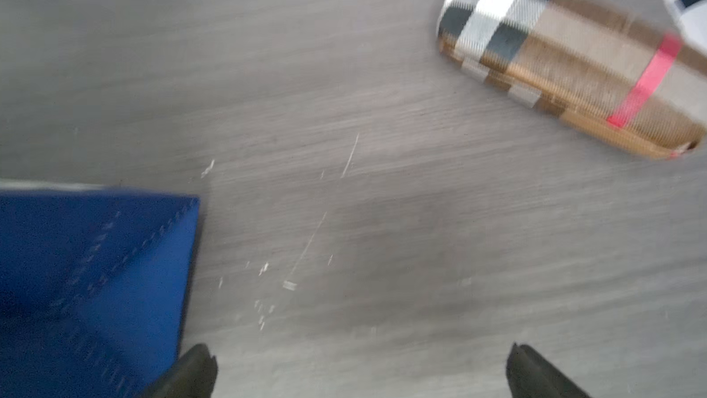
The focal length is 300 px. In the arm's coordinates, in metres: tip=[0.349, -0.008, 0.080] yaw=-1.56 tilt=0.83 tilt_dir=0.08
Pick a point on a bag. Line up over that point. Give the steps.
Bag: at (585, 63)
Spot straight below the gripper: (381, 339)
Error right in the picture ~ 0.112 m
Error up in the picture ~ 0.131 m
Picture right, in the arm's axes = (cos(yaw), sin(yaw)) = (cos(-1.56), sin(-1.56)) = (0.011, -1.000)
Picture up, in the arm's axes = (-sin(yaw), cos(yaw)) = (1.000, 0.011)
Move = error right * picture right + error up * picture up = 0.112 * (0.011, -1.000) + 0.131 * (1.000, 0.011) = (0.132, -0.111) m
Goal = tip + move = (0.349, -0.008) + (0.132, -0.111) = (0.481, -0.119) m
Distance to move = sqrt(0.132**2 + (-0.111)**2) = 0.172 m
Already lined up (within 0.02 m)? 0.172 >= 0.02, so no
